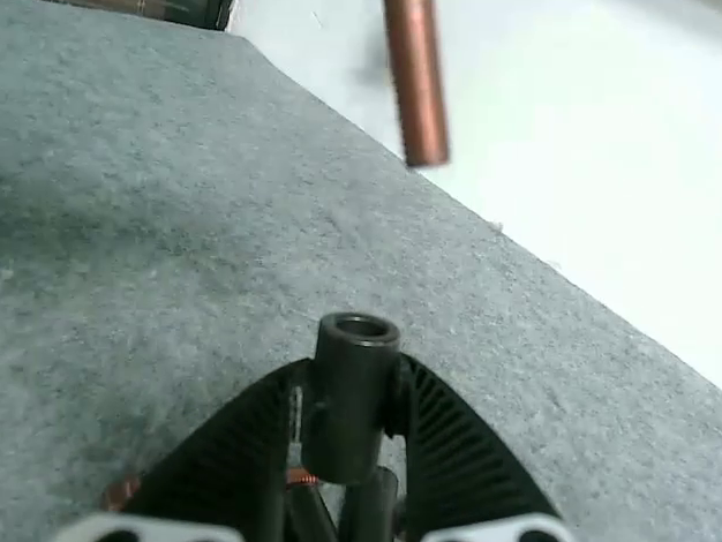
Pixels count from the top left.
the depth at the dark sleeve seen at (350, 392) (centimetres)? Roughly 11.5cm from the viewpoint.
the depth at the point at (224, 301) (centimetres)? Roughly 26.7cm from the viewpoint.
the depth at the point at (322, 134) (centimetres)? Roughly 50.5cm from the viewpoint.
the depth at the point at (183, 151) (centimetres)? Roughly 37.8cm from the viewpoint.
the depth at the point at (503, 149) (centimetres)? Roughly 46.5cm from the viewpoint.
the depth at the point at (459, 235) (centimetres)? Roughly 43.5cm from the viewpoint.
